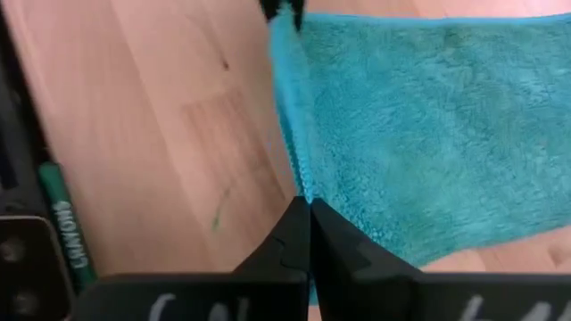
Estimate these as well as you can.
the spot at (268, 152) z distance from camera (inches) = 6.4
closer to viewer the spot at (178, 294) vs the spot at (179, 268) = spot at (178, 294)
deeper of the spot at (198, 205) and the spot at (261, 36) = spot at (261, 36)
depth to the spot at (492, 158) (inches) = 7.2
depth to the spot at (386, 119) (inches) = 6.8
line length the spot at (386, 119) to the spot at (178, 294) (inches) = 6.4
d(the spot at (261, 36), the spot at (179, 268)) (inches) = 5.5
